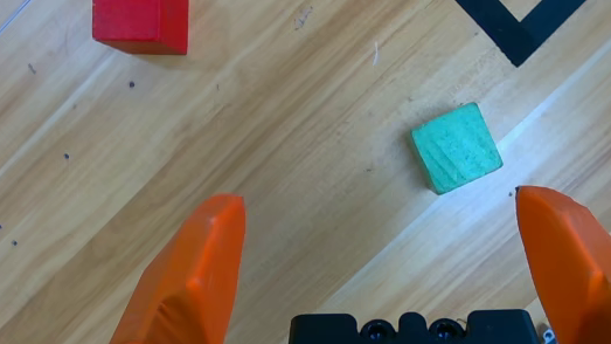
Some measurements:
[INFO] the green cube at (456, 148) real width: 0.04 metres.
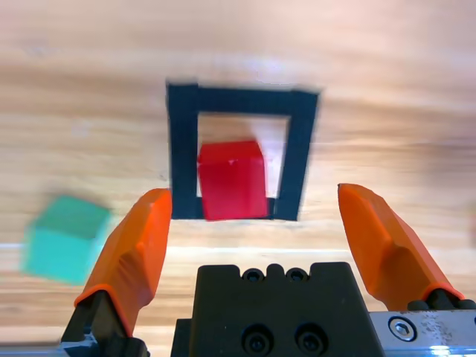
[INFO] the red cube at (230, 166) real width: 0.04 metres.
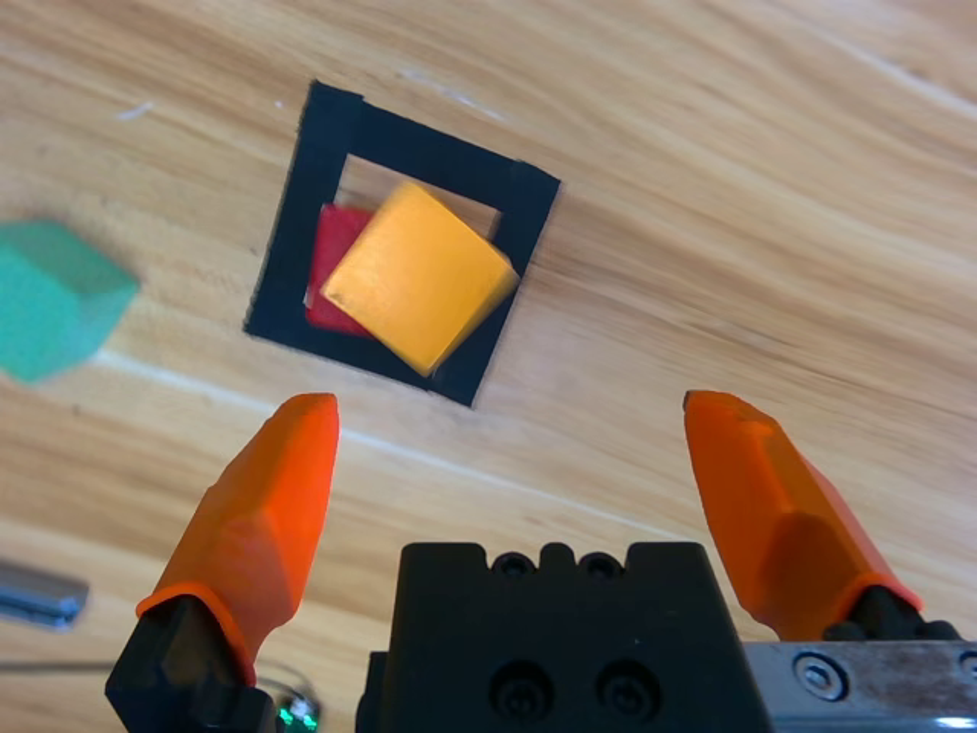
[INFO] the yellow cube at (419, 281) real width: 0.04 metres.
